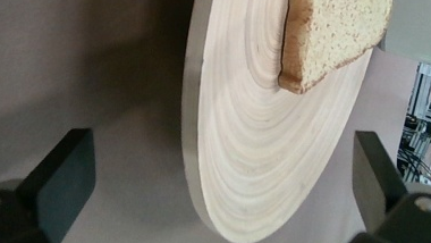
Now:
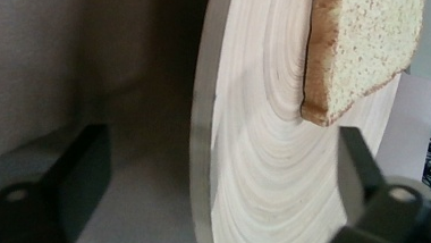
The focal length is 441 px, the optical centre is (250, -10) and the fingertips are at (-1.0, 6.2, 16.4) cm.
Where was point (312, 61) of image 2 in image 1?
[289, 37]
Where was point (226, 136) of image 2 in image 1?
[211, 95]
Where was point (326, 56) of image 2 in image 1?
[301, 32]
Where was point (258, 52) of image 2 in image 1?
[240, 27]
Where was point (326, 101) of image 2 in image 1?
[300, 72]
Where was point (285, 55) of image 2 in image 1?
[264, 30]
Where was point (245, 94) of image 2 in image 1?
[228, 63]
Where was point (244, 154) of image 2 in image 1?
[226, 113]
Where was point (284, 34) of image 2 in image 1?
[263, 12]
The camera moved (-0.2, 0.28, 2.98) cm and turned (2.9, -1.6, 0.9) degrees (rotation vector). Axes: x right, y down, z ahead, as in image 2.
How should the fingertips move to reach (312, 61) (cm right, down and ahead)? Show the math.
Match in image 1: (289, 37)
Lens distortion: small
Corrected for the turn = (289, 37) rotated by (-2.9, 1.6, -0.9) degrees = (303, 59)
Parallax in x = 303 - 312 = -9 px, too small to triangulate
Depth ~ 25.5 cm
Right of the camera = (x - centre x) * depth / focal length = (312 - 250) * 25.5 / 441 = 3.6 cm
Down from the camera = (y - centre y) * depth / focal length = (61 - (-10)) * 25.5 / 441 = 4.1 cm
From the fingertips = (right, down, depth) - fingertips = (3.6, 4.1, 25.5) - (-1.0, 6.2, 16.4) = (4.6, -2.1, 9.1) cm
Would closing now pinch that exact spot? no
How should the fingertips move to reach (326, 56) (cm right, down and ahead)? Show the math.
Match in image 1: (301, 32)
Lens distortion: small
Corrected for the turn = (301, 32) rotated by (-2.9, 1.6, -0.9) degrees = (315, 54)
Parallax in x = 315 - 326 = -11 px
Pixels from centre = 315 - 250 = 65 px
Depth = (focal length * move right - pixels from centre * move ahead) / parallax = (441 * (-0.2) - 65 * 2.98) / (-11) = (-88.2 - 193.7) / (-11) = -281.9 / (-11) = 25.6 cm
Right of the camera = (x - centre x) * depth / focal length = (326 - 250) * 25.6 / 441 = 4.4 cm
Down from the camera = (y - centre y) * depth / focal length = (56 - (-10)) * 25.6 / 441 = 3.8 cm
From the fingertips = (right, down, depth) - fingertips = (4.4, 3.8, 25.6) - (-1.0, 6.2, 16.4) = (5.4, -2.4, 9.2) cm
Would closing now pinch that exact spot? no
